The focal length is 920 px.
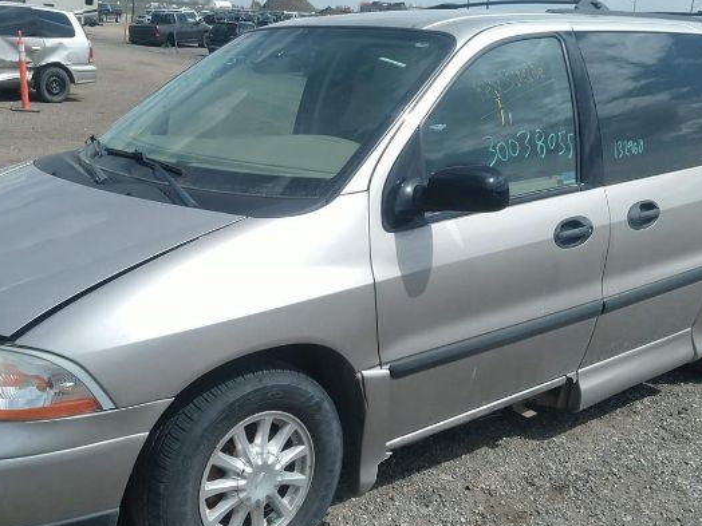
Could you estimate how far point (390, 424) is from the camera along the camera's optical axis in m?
3.40

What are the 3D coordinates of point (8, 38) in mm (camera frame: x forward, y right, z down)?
(16452, -6183, -4065)

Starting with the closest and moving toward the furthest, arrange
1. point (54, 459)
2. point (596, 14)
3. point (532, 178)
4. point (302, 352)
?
point (54, 459)
point (302, 352)
point (532, 178)
point (596, 14)

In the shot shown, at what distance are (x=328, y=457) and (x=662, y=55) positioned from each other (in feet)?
8.87

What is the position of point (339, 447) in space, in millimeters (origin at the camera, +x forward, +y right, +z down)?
(3237, -41, 655)

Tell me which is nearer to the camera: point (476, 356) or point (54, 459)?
point (54, 459)

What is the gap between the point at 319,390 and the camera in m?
3.14

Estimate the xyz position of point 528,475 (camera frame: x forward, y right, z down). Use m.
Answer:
(4.08, 0.78, 0.94)

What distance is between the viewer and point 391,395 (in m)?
3.34

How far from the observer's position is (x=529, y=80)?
3897 millimetres

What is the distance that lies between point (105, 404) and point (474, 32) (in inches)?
83.1

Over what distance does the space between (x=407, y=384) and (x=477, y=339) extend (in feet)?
1.25

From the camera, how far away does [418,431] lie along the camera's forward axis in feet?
11.6

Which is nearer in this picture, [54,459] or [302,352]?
[54,459]

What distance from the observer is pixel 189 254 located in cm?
285

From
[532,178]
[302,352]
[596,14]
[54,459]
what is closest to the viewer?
[54,459]

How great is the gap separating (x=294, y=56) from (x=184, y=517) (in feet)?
6.91

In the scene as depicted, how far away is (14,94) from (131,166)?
50.8 ft

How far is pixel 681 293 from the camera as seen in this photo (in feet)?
15.1

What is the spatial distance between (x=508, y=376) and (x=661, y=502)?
34.3 inches

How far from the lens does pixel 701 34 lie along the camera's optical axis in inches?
194

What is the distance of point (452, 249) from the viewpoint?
134 inches

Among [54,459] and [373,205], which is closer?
[54,459]
